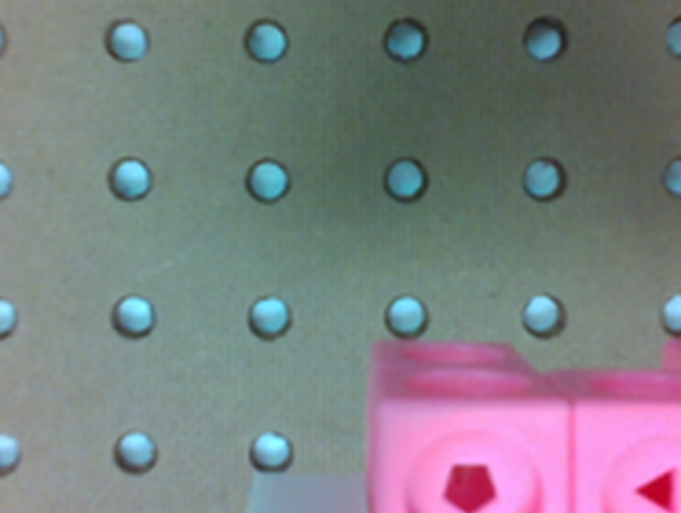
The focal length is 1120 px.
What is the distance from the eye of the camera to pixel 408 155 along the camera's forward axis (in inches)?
8.04

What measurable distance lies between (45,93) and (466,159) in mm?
77

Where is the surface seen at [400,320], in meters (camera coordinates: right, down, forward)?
(0.011, 0.012, 0.209)

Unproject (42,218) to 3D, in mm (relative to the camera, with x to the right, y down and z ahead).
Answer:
(-54, -7, 205)

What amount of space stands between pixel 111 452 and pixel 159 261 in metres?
0.036

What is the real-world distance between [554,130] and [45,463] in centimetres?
11.2

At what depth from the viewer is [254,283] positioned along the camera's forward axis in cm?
20.6

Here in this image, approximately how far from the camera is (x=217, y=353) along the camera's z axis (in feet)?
0.682

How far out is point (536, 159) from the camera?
0.204 metres

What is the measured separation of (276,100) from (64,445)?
2.94 inches

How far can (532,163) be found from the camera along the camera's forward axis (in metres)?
0.204

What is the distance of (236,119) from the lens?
0.667 ft

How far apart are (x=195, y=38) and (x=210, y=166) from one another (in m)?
0.023

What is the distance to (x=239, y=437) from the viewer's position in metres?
0.210

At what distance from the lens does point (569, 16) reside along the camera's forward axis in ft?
0.661

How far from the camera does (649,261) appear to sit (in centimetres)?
20.6

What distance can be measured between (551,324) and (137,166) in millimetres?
82

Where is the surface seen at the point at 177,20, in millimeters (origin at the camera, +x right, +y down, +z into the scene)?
(-29, -43, 201)
